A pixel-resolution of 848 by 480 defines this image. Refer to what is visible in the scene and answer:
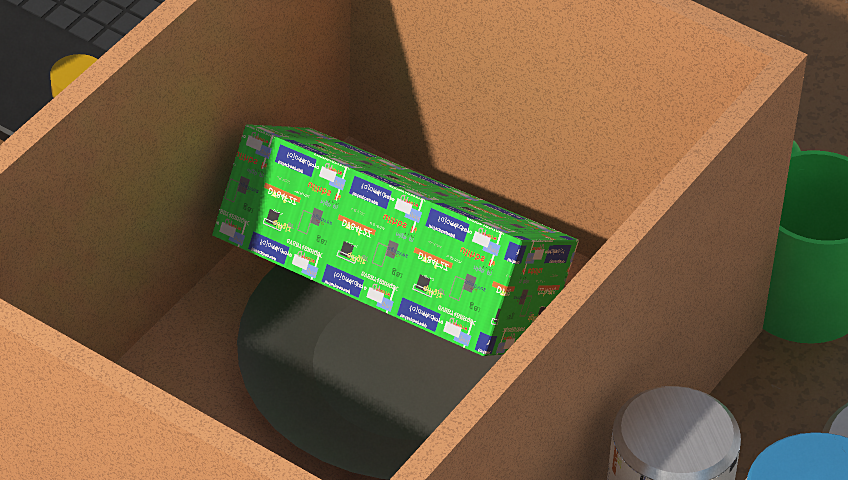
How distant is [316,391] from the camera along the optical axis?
1.75 m

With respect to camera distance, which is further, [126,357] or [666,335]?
[126,357]

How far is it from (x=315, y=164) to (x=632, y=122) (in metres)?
0.18

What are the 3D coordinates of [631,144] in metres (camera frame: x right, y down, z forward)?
(0.117, -0.054, 1.748)

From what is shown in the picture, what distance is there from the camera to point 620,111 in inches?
68.35

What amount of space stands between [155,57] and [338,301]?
0.22m

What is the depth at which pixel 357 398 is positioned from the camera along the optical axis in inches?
68.75

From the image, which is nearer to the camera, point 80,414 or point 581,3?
point 80,414

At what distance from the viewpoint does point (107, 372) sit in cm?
147.3

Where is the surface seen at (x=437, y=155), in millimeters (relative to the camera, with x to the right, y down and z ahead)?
(8, -51, 1858)

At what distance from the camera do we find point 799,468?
5.058 ft

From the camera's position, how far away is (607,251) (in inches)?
60.53

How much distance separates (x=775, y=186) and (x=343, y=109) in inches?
11.97

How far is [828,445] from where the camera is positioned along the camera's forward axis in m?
1.55

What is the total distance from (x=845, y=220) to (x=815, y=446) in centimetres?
28.9

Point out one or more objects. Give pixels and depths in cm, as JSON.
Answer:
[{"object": "box", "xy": [392, 237], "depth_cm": 169.6}]

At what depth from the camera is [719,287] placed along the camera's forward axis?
169.2cm
